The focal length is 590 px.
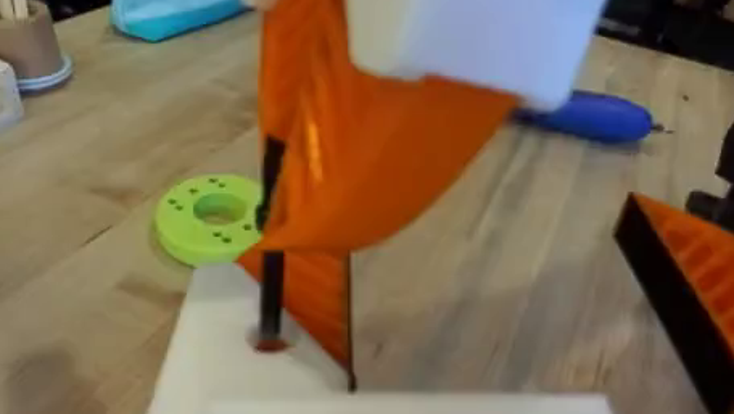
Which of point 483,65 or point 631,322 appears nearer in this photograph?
point 483,65

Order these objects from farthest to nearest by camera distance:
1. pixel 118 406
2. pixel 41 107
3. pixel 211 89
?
pixel 211 89
pixel 41 107
pixel 118 406

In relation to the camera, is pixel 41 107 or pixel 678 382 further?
pixel 41 107

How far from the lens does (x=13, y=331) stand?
333 mm

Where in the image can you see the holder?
(211, 364)

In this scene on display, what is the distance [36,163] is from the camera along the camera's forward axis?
1.499 ft

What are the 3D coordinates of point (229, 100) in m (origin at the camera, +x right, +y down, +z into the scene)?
(-0.138, -0.107, 0.579)

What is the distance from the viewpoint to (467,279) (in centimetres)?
42.4

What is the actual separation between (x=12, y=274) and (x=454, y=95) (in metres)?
0.362

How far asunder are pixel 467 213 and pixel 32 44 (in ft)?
1.369

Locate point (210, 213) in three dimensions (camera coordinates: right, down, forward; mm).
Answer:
(-117, 5, 434)

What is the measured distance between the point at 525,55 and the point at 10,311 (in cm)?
35.3

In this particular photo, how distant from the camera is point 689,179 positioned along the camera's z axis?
1.905 ft

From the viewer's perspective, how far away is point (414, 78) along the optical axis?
0.314 feet

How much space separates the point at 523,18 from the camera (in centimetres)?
9.3

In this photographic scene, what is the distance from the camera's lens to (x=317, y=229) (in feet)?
0.422

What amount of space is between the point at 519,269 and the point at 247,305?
332mm

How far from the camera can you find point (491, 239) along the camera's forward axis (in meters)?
0.463
